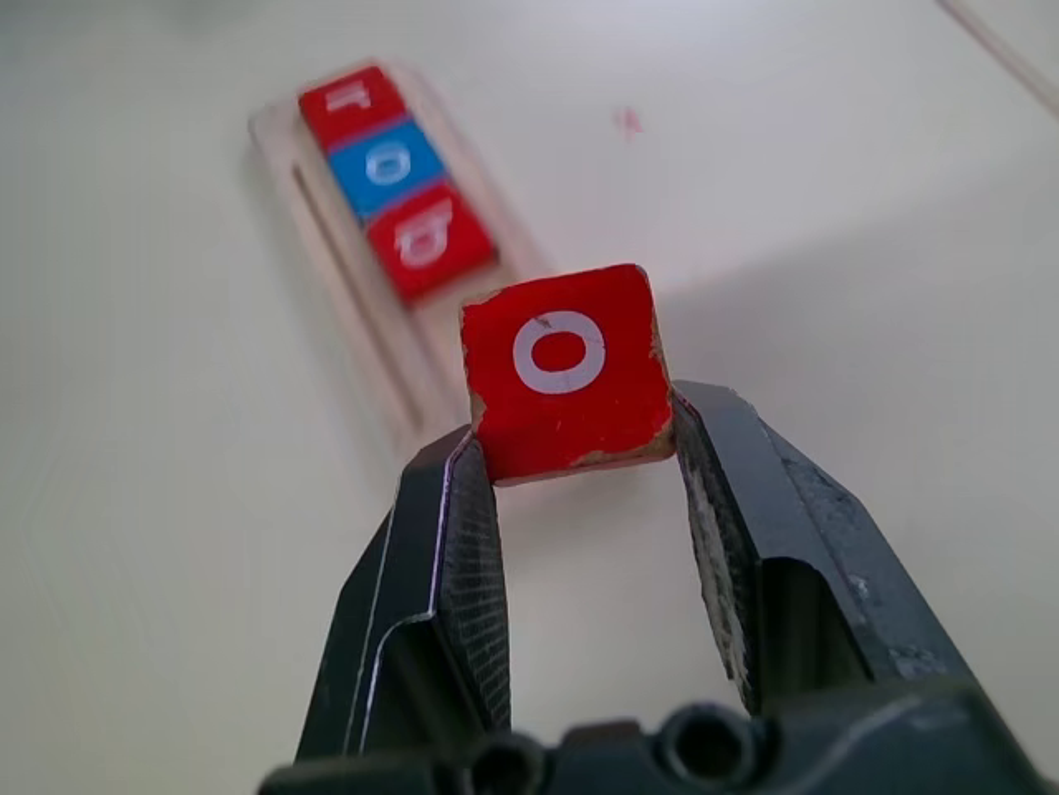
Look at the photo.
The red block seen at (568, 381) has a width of 3.0 centimetres.
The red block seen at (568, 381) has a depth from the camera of 10.1 centimetres.
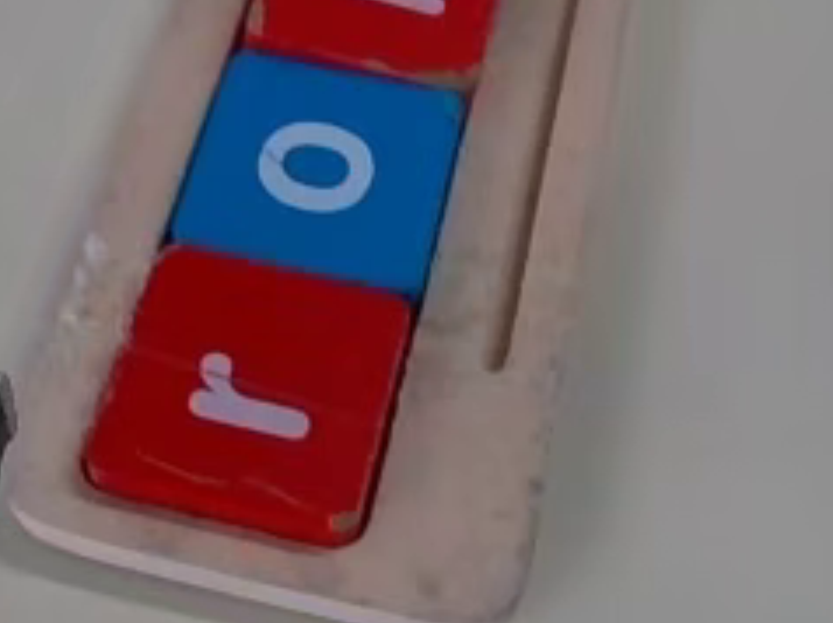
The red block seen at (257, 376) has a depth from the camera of 15.7 centimetres.
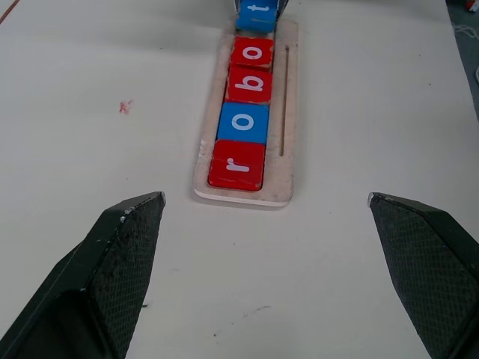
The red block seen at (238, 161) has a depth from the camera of 17.9 centimetres.
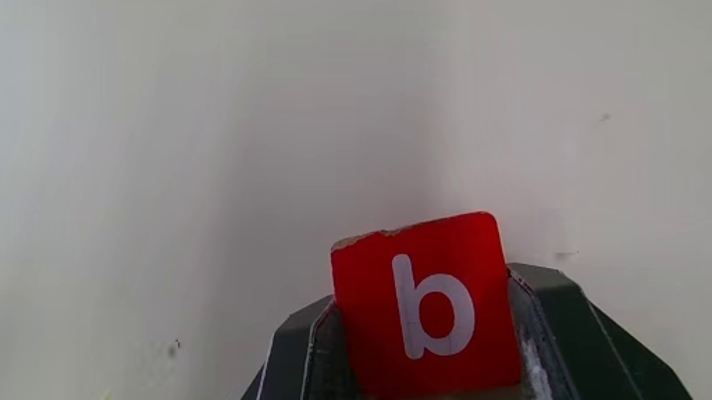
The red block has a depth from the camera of 9.9 centimetres.
